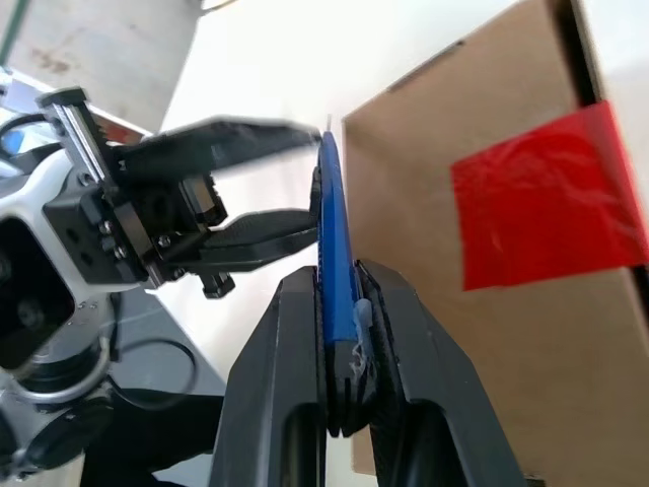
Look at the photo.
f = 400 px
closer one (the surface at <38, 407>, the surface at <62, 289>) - the surface at <62, 289>
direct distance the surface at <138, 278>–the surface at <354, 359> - 4 inches
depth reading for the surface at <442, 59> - 6 inches
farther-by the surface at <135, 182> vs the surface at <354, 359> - 3 inches
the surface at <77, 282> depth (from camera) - 6 inches
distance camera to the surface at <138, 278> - 6 inches
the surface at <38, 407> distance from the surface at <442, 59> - 13 inches
